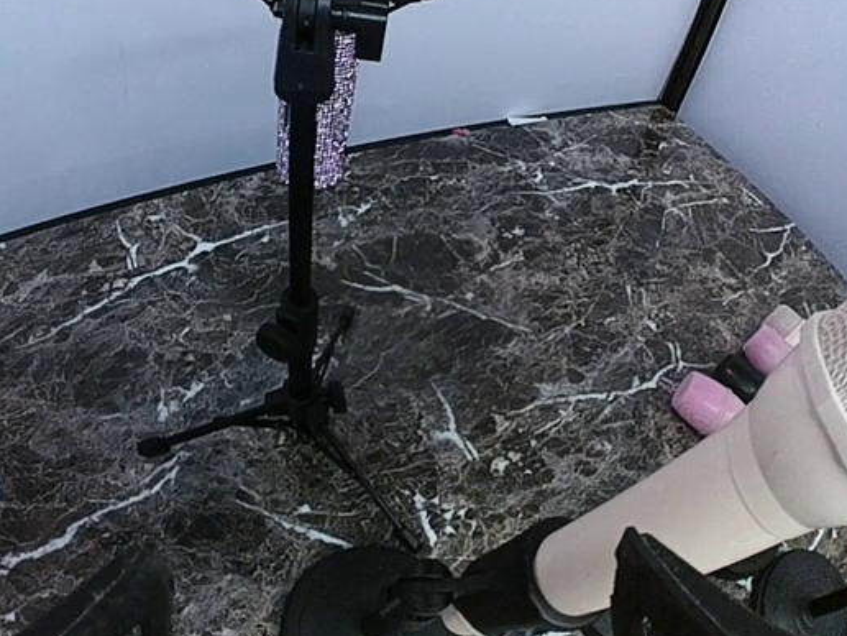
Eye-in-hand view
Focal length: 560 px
Lateral offset direction of the beige microphone relative to the TCP: left or right? -> right
Looking at the wrist feed, should the fingers be moved up or down to point at the beige microphone? -> up
Looking at this photo, what's the depth of the beige microphone, in inches? -> 3.2 in
